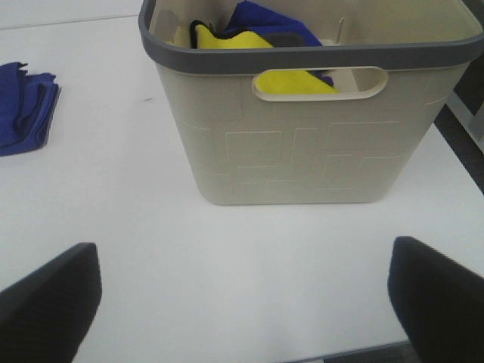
Input: Horizontal and vertical move so the jaws point at the yellow cloth located at (273,82)? (in meters)
Output: right 0.045 m, up 0.005 m
Input: Determine if the end effector, advanced 0.8 m along its pointing direction, would still be short of the yellow cloth located at (273,82).
Output: no
